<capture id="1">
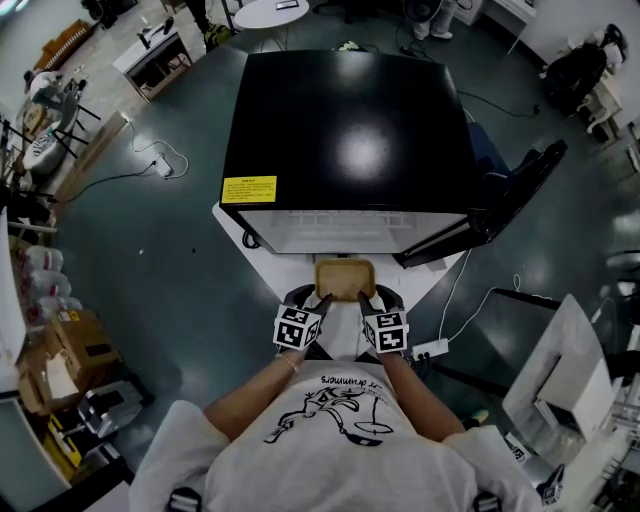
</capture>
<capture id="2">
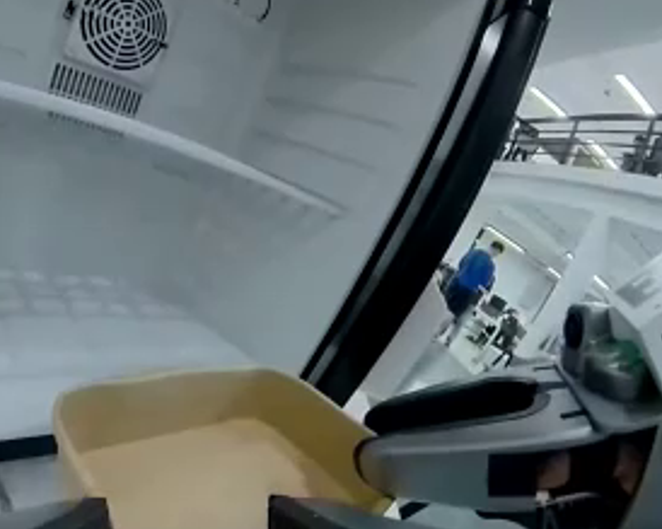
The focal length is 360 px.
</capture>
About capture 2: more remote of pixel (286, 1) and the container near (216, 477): pixel (286, 1)
